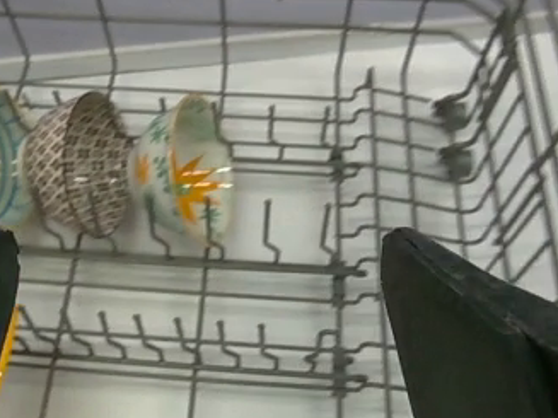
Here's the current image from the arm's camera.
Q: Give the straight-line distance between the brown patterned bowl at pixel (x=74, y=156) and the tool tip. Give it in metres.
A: 0.358 metres
